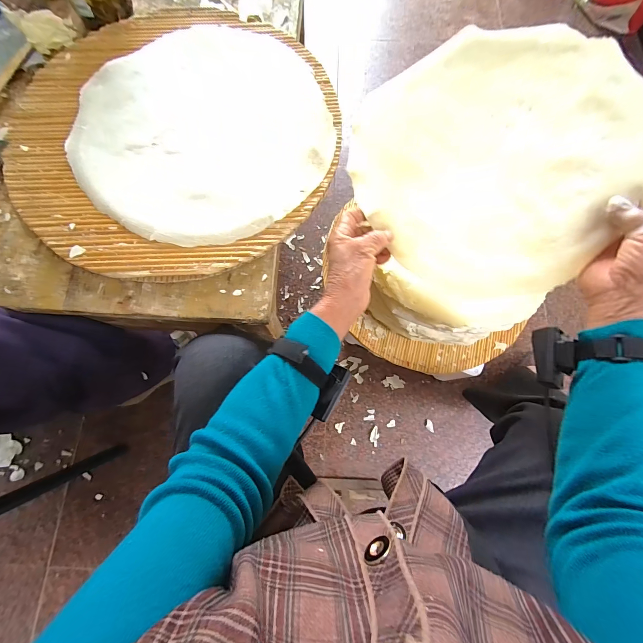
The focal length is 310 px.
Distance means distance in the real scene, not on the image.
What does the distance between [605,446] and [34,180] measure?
716 mm

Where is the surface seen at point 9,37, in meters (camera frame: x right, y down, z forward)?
(-0.483, -0.438, 0.474)

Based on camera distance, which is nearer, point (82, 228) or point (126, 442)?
point (82, 228)

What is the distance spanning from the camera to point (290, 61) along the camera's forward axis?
455 mm

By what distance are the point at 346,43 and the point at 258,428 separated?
4.822ft

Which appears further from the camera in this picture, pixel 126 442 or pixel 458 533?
pixel 126 442

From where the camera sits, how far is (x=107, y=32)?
1.561 feet

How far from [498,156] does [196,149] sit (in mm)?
400

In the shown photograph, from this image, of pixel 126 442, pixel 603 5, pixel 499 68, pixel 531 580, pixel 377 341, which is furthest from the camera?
pixel 603 5

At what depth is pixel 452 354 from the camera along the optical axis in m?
0.658

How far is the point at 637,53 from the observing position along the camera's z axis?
4.336ft

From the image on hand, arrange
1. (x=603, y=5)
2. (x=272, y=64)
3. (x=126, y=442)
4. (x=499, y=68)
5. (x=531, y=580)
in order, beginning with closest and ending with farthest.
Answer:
(x=531, y=580), (x=499, y=68), (x=272, y=64), (x=126, y=442), (x=603, y=5)

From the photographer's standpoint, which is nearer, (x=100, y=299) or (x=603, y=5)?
(x=100, y=299)

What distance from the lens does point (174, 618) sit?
157mm

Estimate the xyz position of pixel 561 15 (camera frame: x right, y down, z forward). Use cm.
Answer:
(101.7, -129.5, 130.0)

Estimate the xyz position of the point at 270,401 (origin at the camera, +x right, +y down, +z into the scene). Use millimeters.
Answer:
(-51, 80, 307)

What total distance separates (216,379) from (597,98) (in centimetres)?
56.4

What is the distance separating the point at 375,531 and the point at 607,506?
0.664 feet

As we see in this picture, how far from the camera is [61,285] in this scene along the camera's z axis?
38.0 centimetres

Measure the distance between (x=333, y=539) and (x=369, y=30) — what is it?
164.5 centimetres

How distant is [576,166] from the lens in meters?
0.363

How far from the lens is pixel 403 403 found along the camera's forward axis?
836mm

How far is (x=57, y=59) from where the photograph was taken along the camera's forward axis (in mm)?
463
